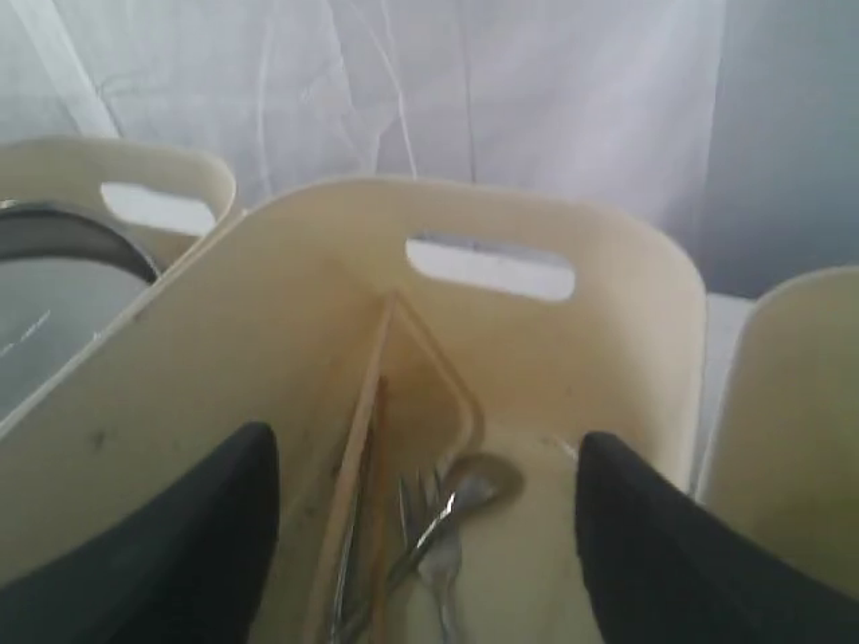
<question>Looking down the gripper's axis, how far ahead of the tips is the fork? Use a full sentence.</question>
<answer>The approach-axis offset between the TCP and the fork is 12.4 centimetres.</answer>
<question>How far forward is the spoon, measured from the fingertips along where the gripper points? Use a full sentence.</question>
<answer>Counting only the direction the gripper points, the spoon is ahead of the jaw tips by 15.9 centimetres.</answer>
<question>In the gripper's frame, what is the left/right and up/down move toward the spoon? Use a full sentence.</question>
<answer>Lining the jaws up with the spoon requires a translation of 2.7 centimetres right and 11.7 centimetres down.</answer>
